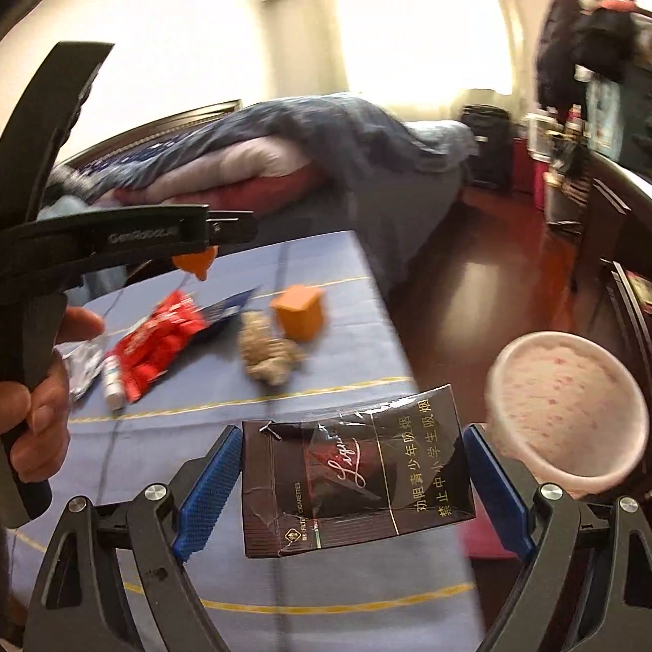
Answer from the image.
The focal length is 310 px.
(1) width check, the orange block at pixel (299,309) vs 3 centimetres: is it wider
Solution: Yes.
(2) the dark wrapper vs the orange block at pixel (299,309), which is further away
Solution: The orange block.
